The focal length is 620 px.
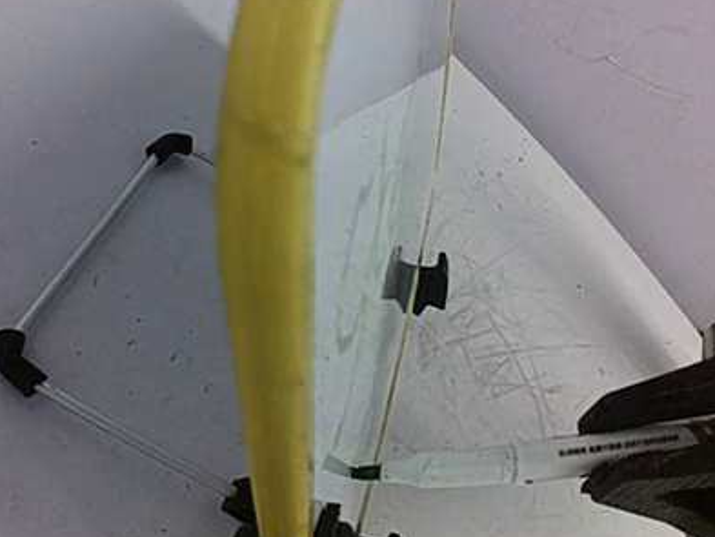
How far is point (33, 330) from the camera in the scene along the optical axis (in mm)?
208

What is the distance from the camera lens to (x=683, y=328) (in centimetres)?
58.1

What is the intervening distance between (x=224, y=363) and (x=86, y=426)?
0.07 metres

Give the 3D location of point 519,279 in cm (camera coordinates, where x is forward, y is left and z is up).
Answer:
(43.2, -11.5, -0.8)

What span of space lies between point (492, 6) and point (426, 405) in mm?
468

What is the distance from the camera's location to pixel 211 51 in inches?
14.74

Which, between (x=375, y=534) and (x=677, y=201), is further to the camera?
(x=677, y=201)

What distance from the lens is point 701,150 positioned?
0.56m

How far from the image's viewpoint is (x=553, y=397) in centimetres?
37.6

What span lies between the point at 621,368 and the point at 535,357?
0.11 m

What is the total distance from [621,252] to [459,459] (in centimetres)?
52.0

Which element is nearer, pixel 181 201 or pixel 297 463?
pixel 297 463

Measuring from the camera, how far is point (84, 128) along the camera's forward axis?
277mm

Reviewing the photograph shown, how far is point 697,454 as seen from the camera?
0.381 ft

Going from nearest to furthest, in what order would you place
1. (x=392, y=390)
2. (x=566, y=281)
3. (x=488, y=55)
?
1. (x=392, y=390)
2. (x=566, y=281)
3. (x=488, y=55)

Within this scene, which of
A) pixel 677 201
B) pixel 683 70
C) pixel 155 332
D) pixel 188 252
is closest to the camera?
pixel 155 332

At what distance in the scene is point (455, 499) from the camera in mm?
281

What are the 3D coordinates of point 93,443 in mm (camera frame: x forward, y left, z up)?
(200, 92, -63)

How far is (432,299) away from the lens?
34.9 centimetres

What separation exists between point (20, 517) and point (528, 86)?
0.60m

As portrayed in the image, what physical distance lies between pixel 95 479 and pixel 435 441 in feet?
0.54

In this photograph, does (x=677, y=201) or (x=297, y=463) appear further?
(x=677, y=201)

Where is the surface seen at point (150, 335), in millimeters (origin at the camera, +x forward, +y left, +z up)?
(238, 83, -28)
